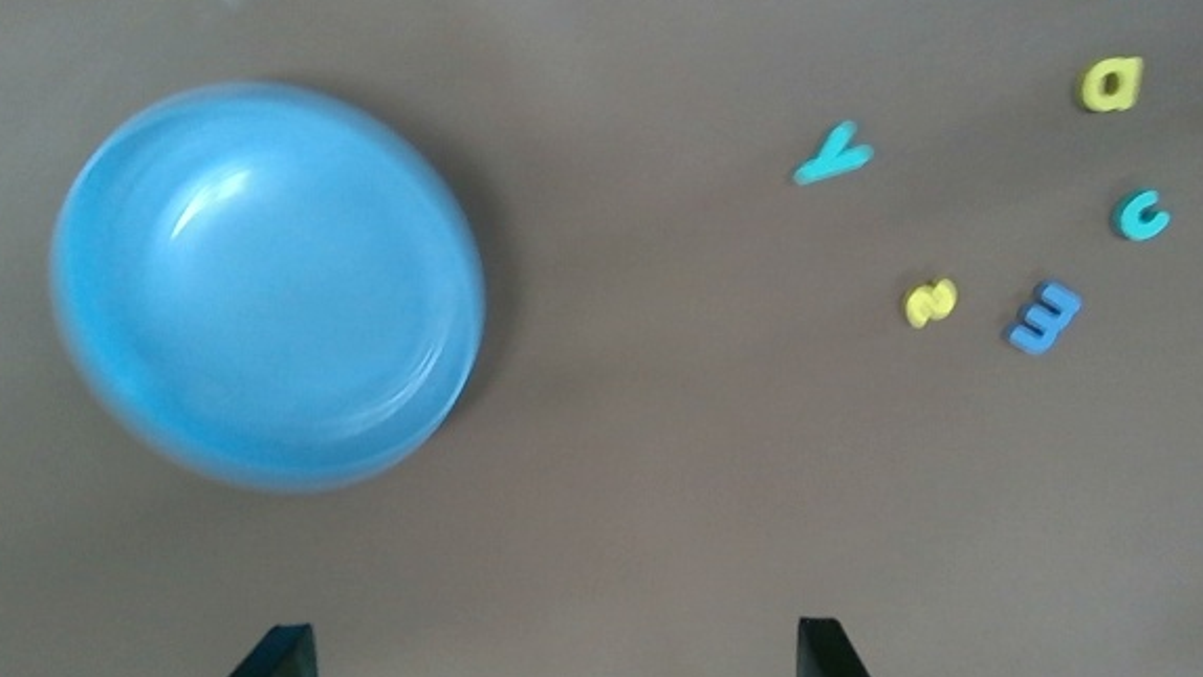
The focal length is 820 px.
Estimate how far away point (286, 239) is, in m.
0.394
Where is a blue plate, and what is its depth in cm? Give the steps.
Location: (267, 290)
Edges: (86, 164), (449, 406)
Span in pixels = sqrt((449 - 86)^2 + (406 - 164)^2) = 436 px
Real span ≈ 19.6 cm
Depth = focal length * real span / span in pixels = 820 * 19.6 / 436 = 36.9 cm
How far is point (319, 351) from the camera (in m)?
0.415
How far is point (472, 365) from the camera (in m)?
0.402
